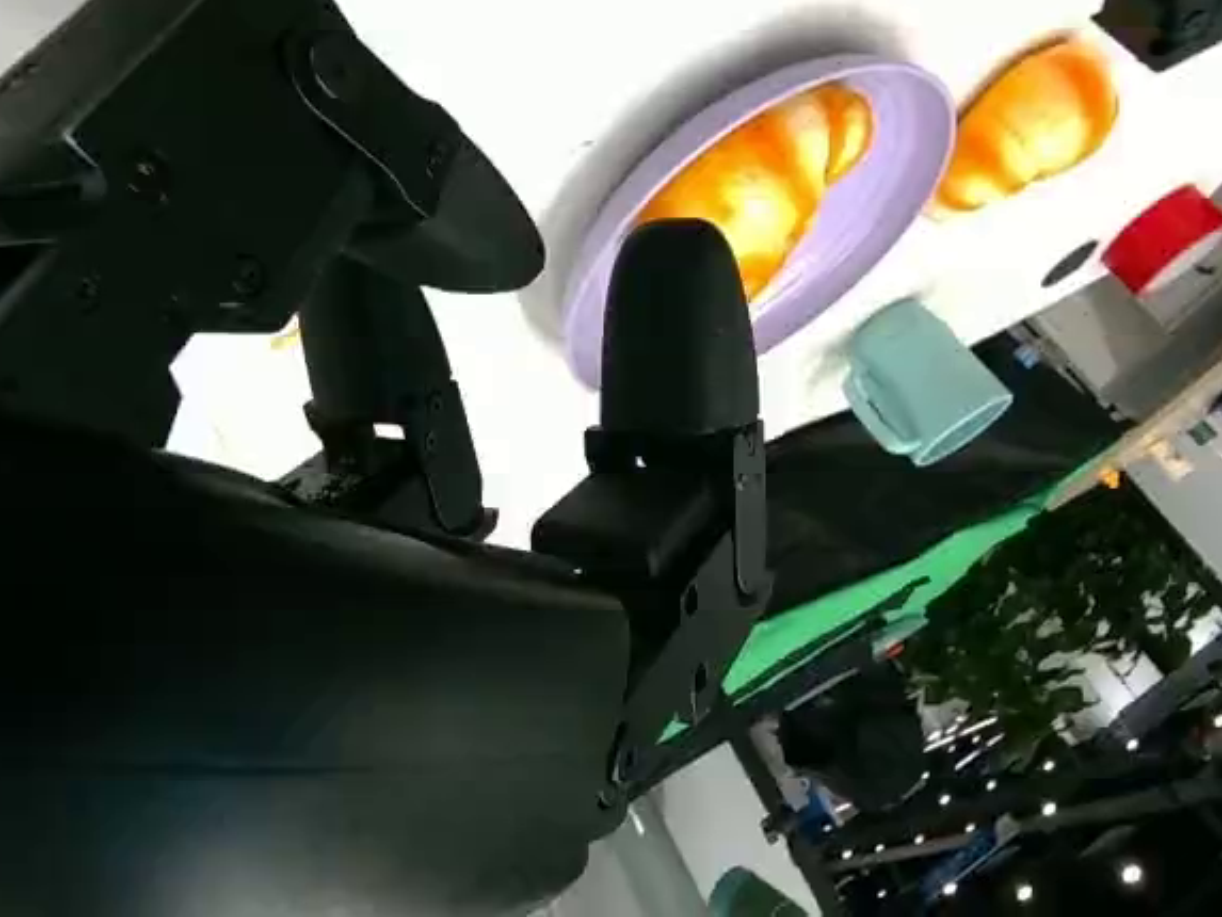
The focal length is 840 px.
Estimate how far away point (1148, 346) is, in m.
2.078
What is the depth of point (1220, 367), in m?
1.868
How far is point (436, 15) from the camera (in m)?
0.210
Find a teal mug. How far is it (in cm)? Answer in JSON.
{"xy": [918, 389], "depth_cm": 53.9}
